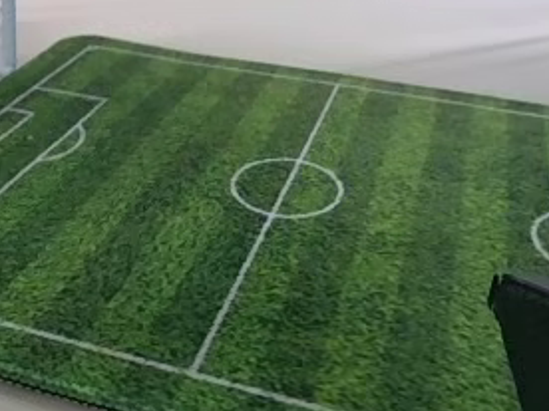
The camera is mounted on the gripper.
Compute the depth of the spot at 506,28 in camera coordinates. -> ~38.5 cm
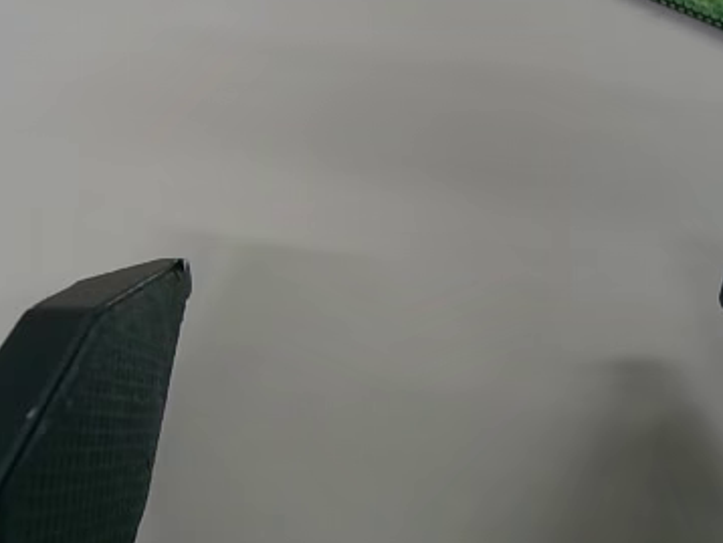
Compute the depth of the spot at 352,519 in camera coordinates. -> ~9.9 cm
